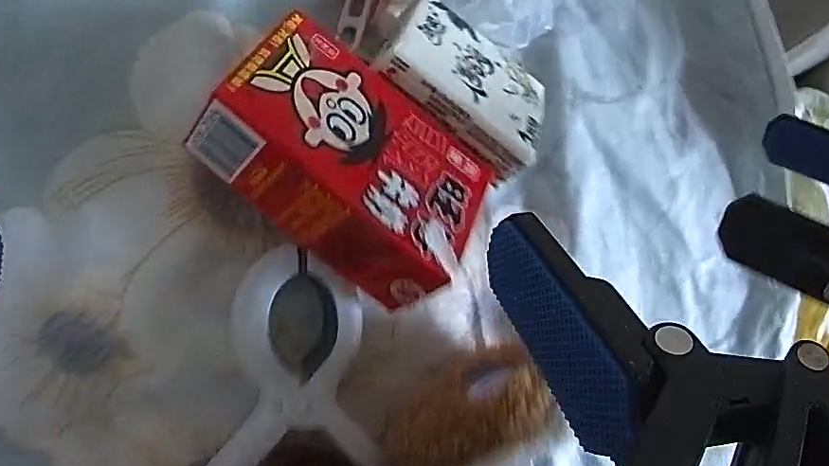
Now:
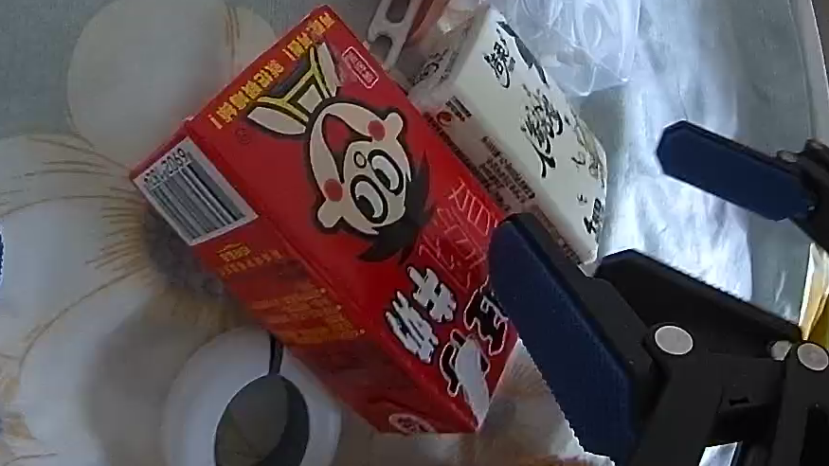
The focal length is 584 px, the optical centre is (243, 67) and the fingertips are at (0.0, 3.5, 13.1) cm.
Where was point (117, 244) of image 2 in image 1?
[179, 198]
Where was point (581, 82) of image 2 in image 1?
[519, 37]
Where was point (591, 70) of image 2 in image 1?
[524, 26]
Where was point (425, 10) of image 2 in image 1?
[377, 4]
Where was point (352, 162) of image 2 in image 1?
[325, 105]
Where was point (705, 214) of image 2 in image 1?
[665, 129]
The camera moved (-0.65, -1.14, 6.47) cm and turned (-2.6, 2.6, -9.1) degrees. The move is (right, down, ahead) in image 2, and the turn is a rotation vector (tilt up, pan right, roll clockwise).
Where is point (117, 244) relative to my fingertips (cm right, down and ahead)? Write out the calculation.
In image 1: (179, 198)
Lens distortion: small
Without the rotation = (179, 198) rotated by (2.6, -2.6, 9.1) degrees = (135, 158)
Disparity in y = 158 - 244 = -86 px
Pixels from centre = 158 - 67 = 91 px
Depth = (focal length * move down - pixels from centre * move ahead) / disparity = (584 * (-1.14) - 91 * 6.47) / (-86) = (-665.76 - 588.77) / (-86) = -1254.53 / (-86) = 14.6 cm
Right of the camera ≈ -3.4 cm
Down from the camera ≈ 4.7 cm
Offset = (right, down, depth) - fingertips = (-3.4, 4.7, 14.6) - (0.0, 3.5, 13.1) = (-3.4, 1.2, 1.5) cm
Between the fingers? maybe
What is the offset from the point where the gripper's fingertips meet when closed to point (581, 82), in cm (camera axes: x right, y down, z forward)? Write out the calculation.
In image 1: (519, 37)
Lens distortion: too large to triangulate
Estimated depth ≈ 18.6 cm
Right of the camera ≈ 12.2 cm
Down from the camera ≈ 0.6 cm
Offset = (right, down, depth) - fingertips = (12.2, 0.6, 18.6) - (0.0, 3.5, 13.1) = (12.2, -2.9, 5.5) cm
Between the fingers? no
